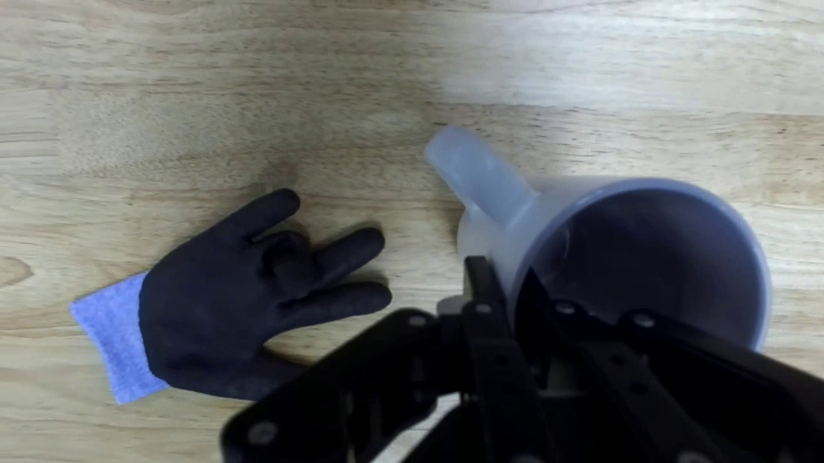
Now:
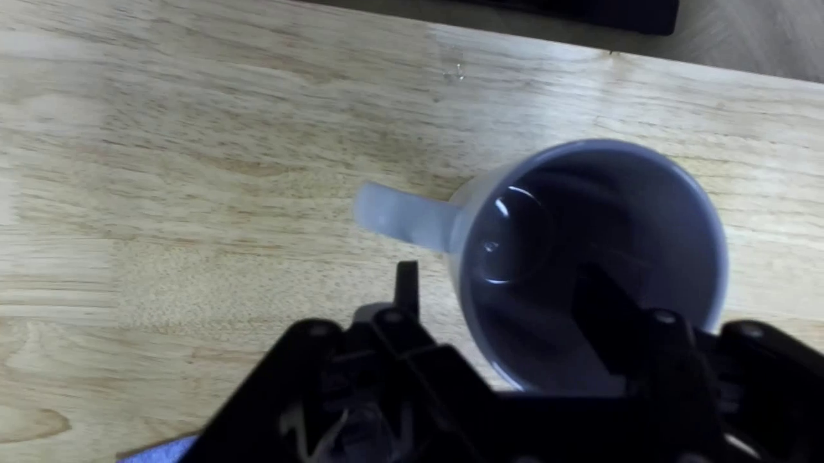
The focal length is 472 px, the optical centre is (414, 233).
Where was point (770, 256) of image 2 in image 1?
[698, 46]
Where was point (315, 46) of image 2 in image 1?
out of view
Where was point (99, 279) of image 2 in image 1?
[40, 129]
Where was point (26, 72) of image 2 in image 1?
out of view
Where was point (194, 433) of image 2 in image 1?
[139, 273]
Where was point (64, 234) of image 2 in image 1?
[4, 88]
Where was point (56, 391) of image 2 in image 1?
[15, 239]
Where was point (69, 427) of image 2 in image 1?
[31, 273]
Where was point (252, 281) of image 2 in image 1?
[176, 120]
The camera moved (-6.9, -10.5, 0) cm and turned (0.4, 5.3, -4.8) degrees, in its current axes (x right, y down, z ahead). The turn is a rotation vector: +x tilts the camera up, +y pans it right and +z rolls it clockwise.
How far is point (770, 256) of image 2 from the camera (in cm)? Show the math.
Same point in image 1: (698, 46)
Lens distortion: small
Corrected for the turn = (698, 46) rotated by (-0.4, -5.3, 4.8) degrees = (654, 80)
Parallax in y = 80 − 256 = -176 px
Pixels from centre = 80 − 233 = -153 px
Depth = (focal length × move down − pixels from centre × move ahead) ÷ parallax = (472 × (-10.5) − (-153) × 0) ÷ (-176) = (-4956 − 0) ÷ (-176) = -4956 ÷ (-176) = 28.2 cm
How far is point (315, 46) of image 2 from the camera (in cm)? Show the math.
Same point in image 1: out of view, so can't triangulate
Depth by eye ≈ 25.3 cm
